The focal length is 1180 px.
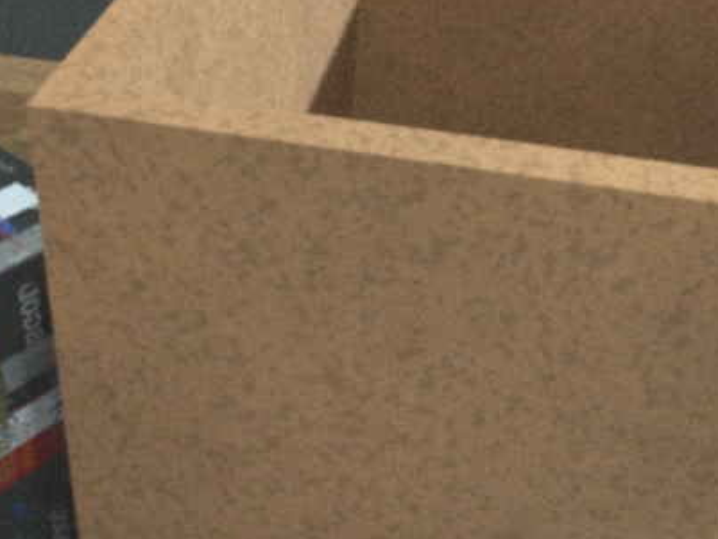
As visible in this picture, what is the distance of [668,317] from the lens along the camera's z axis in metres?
0.247

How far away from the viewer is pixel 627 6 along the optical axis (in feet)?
1.945

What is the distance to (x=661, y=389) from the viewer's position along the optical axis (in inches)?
10.17

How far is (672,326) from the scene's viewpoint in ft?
0.815

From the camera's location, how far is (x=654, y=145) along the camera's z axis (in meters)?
0.634

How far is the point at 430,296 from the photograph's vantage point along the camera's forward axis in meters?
0.255
